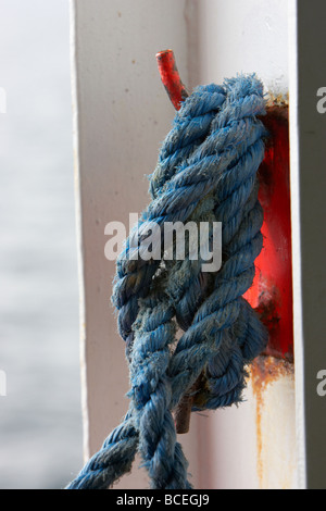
**I wonder if pixel 235,134 is further away from the camera than pixel 205,1.**
Nope

**Compute the depth of the blue rope located at 185,290 in camera coordinates. Give it in meters. Number only.**
0.89

**Distance, pixel 235,134 to the blue rope located at 185,290 (meters)? Number only.**
0.17

**If I'm looking through this camera, how far away is pixel 302,132 (meters)? Number only.**
0.81

**In three-dimensional space, how far apart are pixel 205,1 and pixel 302,132 (meters)? Number only.**
0.38

